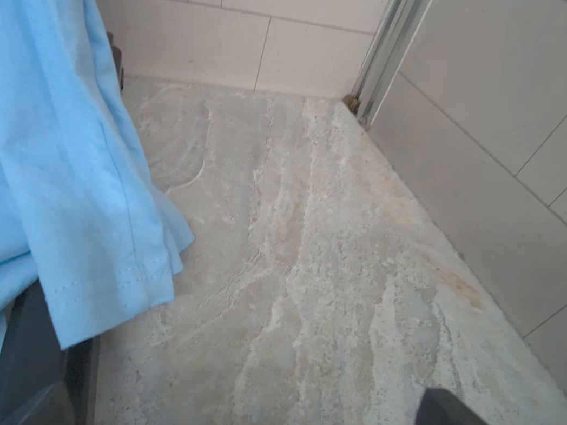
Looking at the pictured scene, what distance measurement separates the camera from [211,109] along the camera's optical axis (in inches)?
15.09

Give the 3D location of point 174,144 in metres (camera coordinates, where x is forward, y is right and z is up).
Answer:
(0.323, -0.102, 0.058)

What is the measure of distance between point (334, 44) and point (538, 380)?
1.246 feet

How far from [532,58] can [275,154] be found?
0.726 ft

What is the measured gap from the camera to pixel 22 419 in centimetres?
7.6

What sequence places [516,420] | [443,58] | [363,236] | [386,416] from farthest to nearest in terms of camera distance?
[443,58]
[363,236]
[516,420]
[386,416]

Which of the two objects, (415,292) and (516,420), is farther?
(415,292)

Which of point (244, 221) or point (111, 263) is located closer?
point (111, 263)

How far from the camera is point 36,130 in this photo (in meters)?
0.14

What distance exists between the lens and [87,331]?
0.453 feet

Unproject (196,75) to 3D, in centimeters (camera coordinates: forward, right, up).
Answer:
(43.5, -11.0, 15.7)

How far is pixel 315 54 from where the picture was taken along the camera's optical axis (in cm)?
47.4

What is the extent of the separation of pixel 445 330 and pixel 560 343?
9.0 centimetres

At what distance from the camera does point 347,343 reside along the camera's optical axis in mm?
235

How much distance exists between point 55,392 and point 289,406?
0.442 feet

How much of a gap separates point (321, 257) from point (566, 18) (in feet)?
0.81

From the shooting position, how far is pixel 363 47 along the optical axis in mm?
477

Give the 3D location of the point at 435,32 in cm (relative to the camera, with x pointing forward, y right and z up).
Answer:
(38.2, 15.0, 17.0)

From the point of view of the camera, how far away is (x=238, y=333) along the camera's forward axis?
21.5cm

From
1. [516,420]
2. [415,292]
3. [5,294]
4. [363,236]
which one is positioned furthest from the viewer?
[363,236]

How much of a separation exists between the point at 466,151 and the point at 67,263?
344 millimetres

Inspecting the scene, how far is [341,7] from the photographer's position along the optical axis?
0.45 metres

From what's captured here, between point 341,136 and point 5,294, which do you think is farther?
point 341,136
